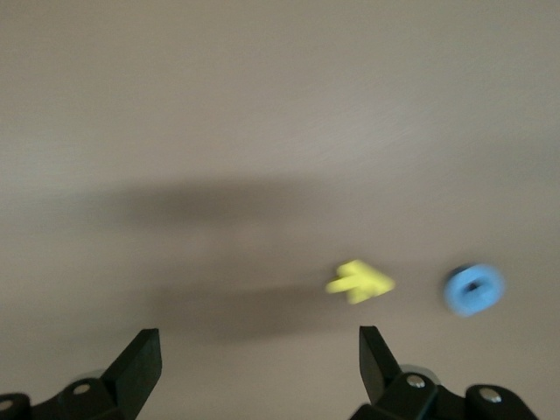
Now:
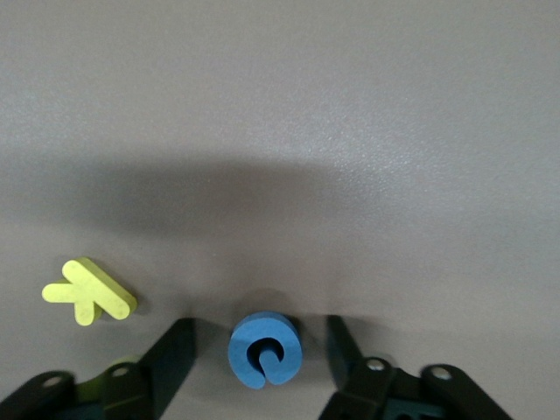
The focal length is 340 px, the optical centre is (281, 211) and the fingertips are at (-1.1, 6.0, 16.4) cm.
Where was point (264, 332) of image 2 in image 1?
[473, 276]
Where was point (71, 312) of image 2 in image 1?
[343, 297]
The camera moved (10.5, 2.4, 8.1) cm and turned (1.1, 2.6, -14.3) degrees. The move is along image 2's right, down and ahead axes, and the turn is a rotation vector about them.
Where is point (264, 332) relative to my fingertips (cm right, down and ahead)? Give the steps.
In image 1: (473, 276)
Lens distortion: small
Corrected for the turn = (473, 276) rotated by (-1.1, -2.6, 14.3) degrees = (432, 324)
Disparity in x = 432 - 264 = 168 px
Pixels from centre = 432 - 281 = 151 px
Depth = (focal length · move right - pixels from centre · move ahead) / disparity = (340 · 10.5 - 151 · 8.1) / 168 = (3570 - 1223.1) / 168 = 2346.9 / 168 = 14.0 cm
Right of the camera = (x - centre x) · depth / focal length = (264 - 281) · 14.0 / 340 = -0.7 cm
Down from the camera = (y - centre y) · depth / focal length = (332 - 211) · 14.0 / 340 = 5.0 cm
Offset = (right, down, depth) - fingertips = (-0.7, 5.0, 14.0) - (-1.1, 6.0, 16.4) = (0.4, -1.0, -2.4) cm
Would the fingertips close on that exact spot? maybe
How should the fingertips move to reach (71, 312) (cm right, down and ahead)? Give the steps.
In image 1: (343, 297)
Lens distortion: small
Corrected for the turn = (343, 297) rotated by (-1.1, -2.6, 14.3) degrees = (304, 314)
Disparity in x = 304 - 71 = 233 px
Pixels from centre = 304 - 281 = 23 px
Depth = (focal length · move right - pixels from centre · move ahead) / disparity = (340 · 10.5 - 23 · 8.1) / 233 = (3570 - 186.3) / 233 = 3383.7 / 233 = 14.5 cm
Right of the camera ≈ -9.1 cm
Down from the camera ≈ 4.4 cm
Offset = (right, down, depth) - fingertips = (-9.1, 4.4, 14.5) - (-1.1, 6.0, 16.4) = (-8.0, -1.6, -1.9) cm
Would the fingertips close on that exact spot? no
